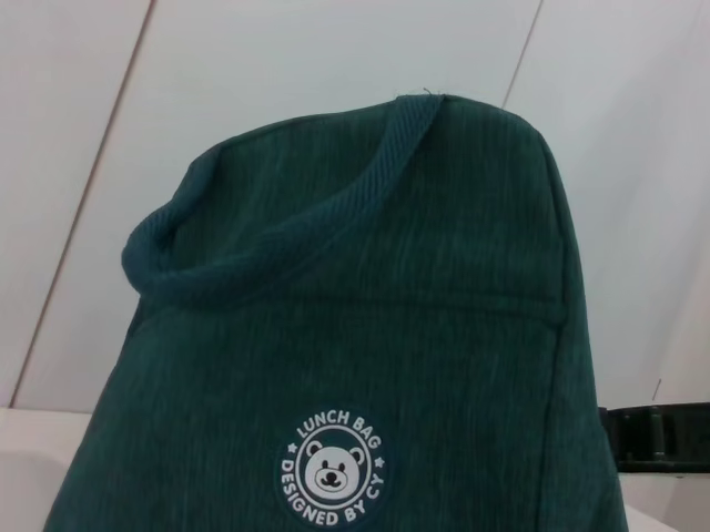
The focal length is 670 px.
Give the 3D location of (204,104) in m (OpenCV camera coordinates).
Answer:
(-0.096, -0.110, 0.452)

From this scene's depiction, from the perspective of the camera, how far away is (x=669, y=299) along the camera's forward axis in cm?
108.2

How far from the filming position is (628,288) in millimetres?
970

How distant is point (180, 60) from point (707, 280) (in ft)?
3.439

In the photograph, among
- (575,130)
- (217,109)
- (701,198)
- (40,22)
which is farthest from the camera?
(701,198)

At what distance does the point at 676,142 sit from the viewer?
95.0cm

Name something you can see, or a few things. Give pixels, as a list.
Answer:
- logo (330,464)
- bag (388,366)

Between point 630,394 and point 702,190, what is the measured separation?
0.338 metres

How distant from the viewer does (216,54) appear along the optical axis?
1.474ft

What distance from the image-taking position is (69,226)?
416 mm

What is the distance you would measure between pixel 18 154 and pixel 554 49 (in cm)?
53.3

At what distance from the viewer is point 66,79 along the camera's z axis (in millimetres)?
392

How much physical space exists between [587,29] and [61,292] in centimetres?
60.0

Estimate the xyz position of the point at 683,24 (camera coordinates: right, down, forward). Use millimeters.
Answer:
(435, -318, 884)

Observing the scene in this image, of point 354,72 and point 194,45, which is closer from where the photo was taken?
point 194,45

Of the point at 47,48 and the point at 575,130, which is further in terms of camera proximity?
the point at 575,130

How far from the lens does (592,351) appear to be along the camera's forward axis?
95.0 cm

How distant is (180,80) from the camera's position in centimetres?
43.7
